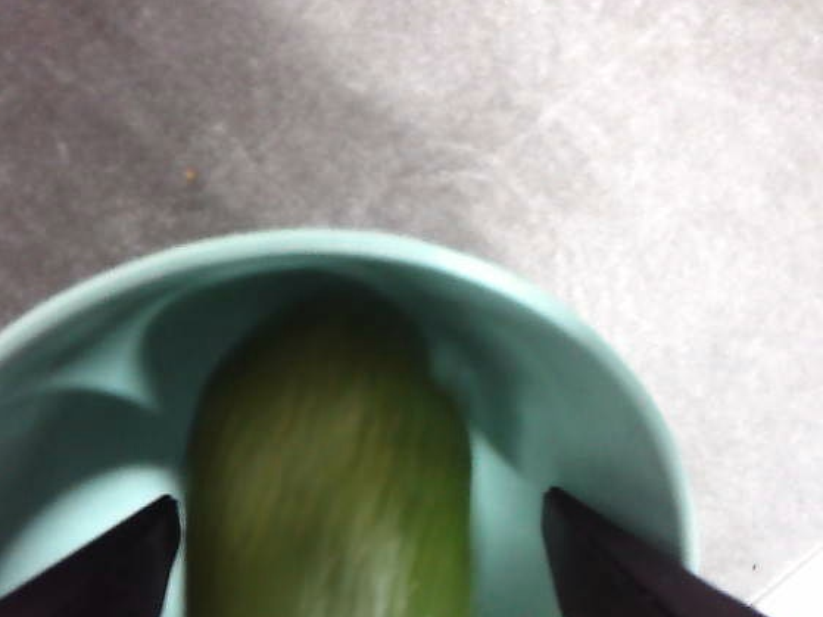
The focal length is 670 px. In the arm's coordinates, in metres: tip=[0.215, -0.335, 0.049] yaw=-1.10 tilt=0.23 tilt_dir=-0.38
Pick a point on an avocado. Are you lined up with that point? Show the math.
Avocado: pixel (330, 511)
Where the gripper would land: (368, 510)
Error right in the picture ≈ -0.010 m
Error up in the picture ≈ 0.012 m
Picture right, in the arm's axes = (cos(yaw), sin(yaw)) = (cos(-1.10), sin(-1.10)) = (0.454, -0.891)
Picture up, in the arm's axes = (-sin(yaw), cos(yaw)) = (0.891, 0.454)
Move = error right × picture right + error up × picture up = -0.010 × (0.454, -0.891) + 0.012 × (0.891, 0.454) = (0.006, 0.014) m
Target = tip + move = (0.215, -0.335) + (0.006, 0.014) = (0.221, -0.321) m
Distance to move = √(0.006² + 0.014²) = 0.015 m
Lined up (within 0.02 m)? 0.015 < 0.02, so yes
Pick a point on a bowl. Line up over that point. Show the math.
Bowl: pixel (544, 351)
Where the gripper would land: (368, 510)
Error right in the picture ≈ 0.035 m
Error up in the picture ≈ 0.028 m
Picture right, in the arm's axes = (cos(yaw), sin(yaw)) = (cos(-1.10), sin(-1.10)) = (0.454, -0.891)
Picture up, in the arm's axes = (-sin(yaw), cos(yaw)) = (0.891, 0.454)
Move = error right × picture right + error up × picture up = 0.035 × (0.454, -0.891) + 0.028 × (0.891, 0.454) = (0.041, -0.018) m
Target = tip + move = (0.215, -0.335) + (0.041, -0.018) = (0.256, -0.353) m
Distance to move = √(0.041² + (-0.018)²) = 0.045 m
Lined up before moving (within 0.02 m)? 0.045 ≥ 0.02, so no
